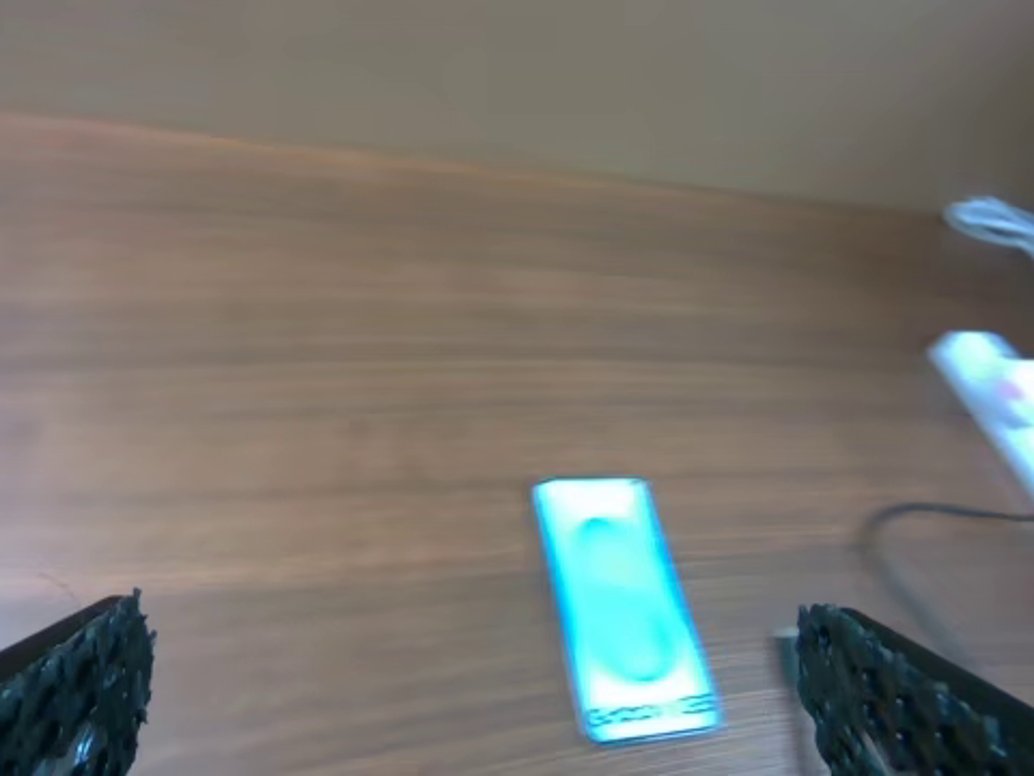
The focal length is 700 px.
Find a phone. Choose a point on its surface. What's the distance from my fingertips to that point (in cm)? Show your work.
Where the fingertips would meet: at (481, 637), depth ≈ 9.5 cm
Phone: at (647, 697), depth ≈ 34.6 cm
Ahead = object depth - fingertip depth = 34.6 - 9.5 = 25.1 cm
Right of the fingertips ≈ 8.0 cm
Down from the fingertips ≈ 11.9 cm
Total distance = √(ahead² + right² + down²) = √(25.1² + 8.0² + 11.9²) = 28.9 cm
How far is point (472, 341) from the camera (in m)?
0.478
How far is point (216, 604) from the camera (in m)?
0.327
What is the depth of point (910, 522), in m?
0.479
